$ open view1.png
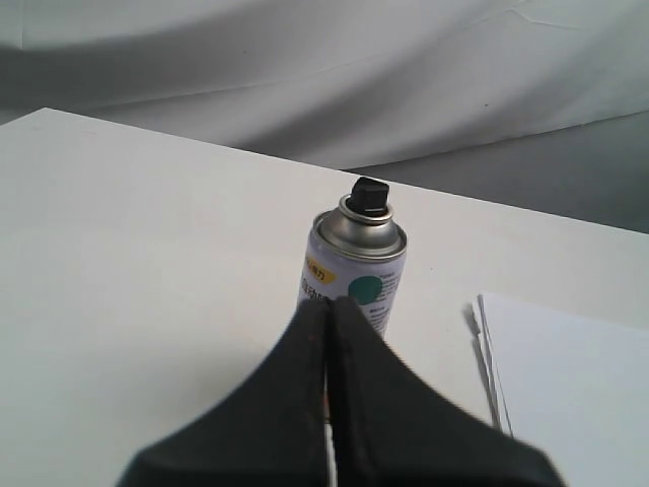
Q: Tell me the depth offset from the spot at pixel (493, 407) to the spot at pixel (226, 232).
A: 153 millimetres
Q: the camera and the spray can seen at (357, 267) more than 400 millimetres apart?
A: no
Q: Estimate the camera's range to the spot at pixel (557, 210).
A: 995 millimetres
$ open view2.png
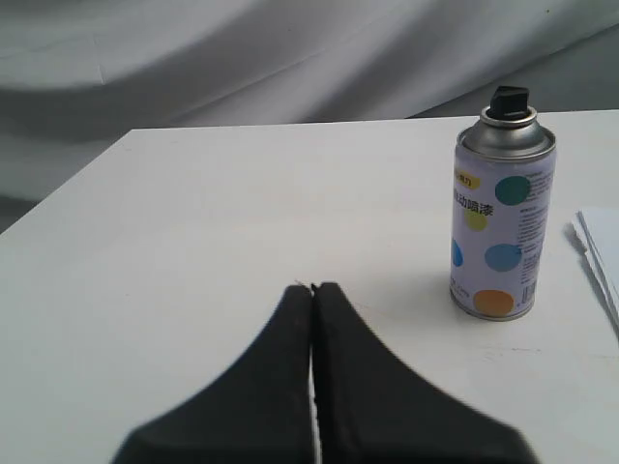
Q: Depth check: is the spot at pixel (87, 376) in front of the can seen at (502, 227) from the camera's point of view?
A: no
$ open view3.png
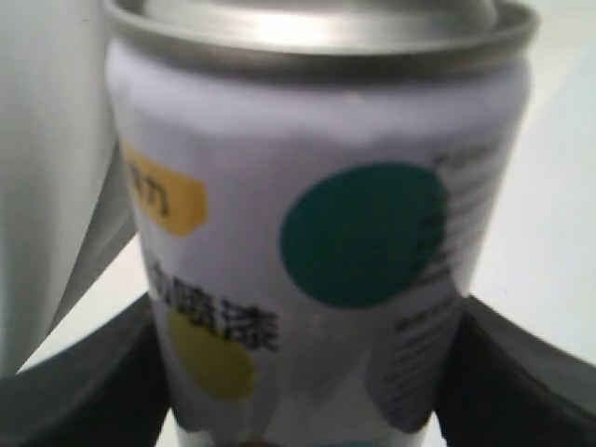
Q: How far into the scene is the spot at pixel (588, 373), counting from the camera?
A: 74 millimetres
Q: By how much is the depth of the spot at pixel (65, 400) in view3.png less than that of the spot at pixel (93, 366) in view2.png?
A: 292 millimetres
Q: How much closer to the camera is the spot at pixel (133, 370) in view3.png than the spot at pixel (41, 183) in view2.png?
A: 1144 millimetres
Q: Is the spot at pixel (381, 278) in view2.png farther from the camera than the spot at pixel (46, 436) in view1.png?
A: yes
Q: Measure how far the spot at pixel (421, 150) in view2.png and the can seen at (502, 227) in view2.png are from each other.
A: 299 millimetres
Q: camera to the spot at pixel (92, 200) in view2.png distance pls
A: 592 millimetres
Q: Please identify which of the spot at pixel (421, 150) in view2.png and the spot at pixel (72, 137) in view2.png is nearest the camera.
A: the spot at pixel (421, 150) in view2.png
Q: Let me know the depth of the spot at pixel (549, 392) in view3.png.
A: 70 millimetres
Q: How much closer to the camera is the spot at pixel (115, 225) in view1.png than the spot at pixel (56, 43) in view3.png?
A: 102 millimetres
